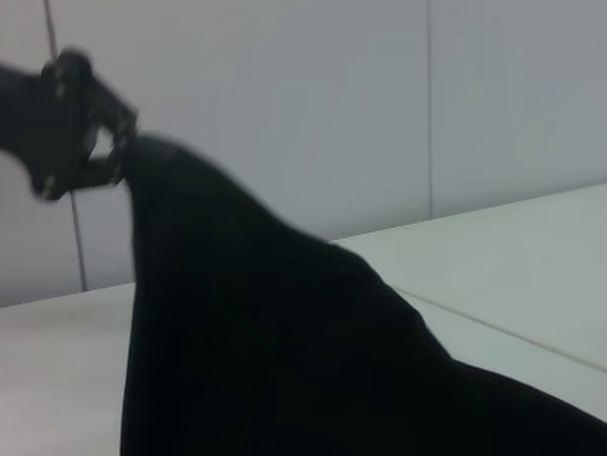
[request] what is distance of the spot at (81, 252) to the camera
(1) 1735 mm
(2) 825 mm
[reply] (2)
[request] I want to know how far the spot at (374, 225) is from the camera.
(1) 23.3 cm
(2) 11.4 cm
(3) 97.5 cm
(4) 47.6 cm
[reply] (3)
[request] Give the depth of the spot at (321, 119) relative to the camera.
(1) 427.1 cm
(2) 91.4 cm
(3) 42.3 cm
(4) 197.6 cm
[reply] (2)
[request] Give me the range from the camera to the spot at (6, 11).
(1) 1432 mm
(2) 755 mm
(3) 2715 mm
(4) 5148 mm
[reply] (2)
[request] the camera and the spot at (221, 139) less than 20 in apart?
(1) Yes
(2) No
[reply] (2)
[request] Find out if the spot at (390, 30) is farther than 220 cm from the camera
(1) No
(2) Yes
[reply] (1)
